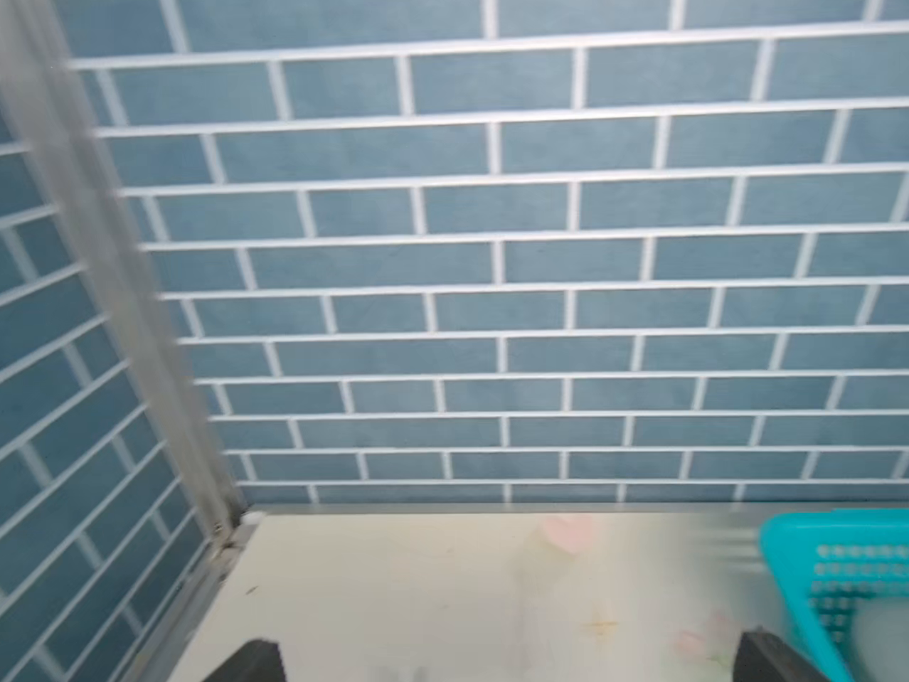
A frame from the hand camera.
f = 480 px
the turquoise basket seen at (838, 557) forward separation from the gripper tips along the gripper's pointing direction: 18cm.
left or right from the fingertips to the turquoise basket seen at (838, 557): Right.
